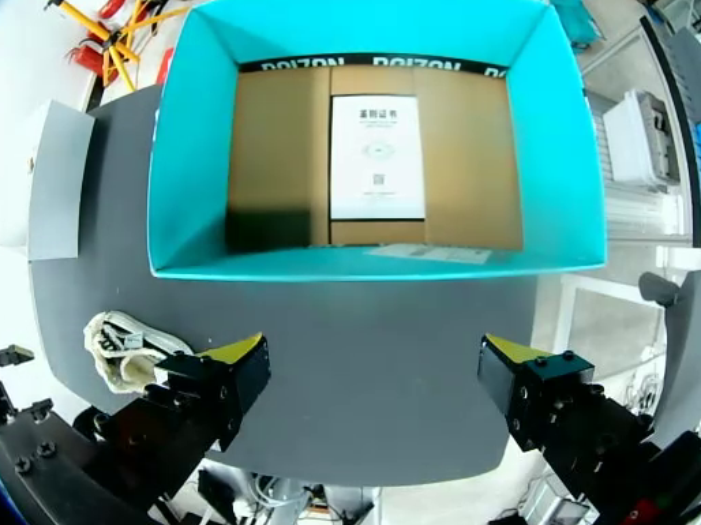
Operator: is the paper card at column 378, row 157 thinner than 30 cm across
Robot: yep
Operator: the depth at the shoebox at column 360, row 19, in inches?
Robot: roughly 9.9 in
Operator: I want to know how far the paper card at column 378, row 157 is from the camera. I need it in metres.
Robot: roughly 0.345 m
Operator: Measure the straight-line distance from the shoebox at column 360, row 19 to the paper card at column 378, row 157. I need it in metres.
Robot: roughly 0.172 m
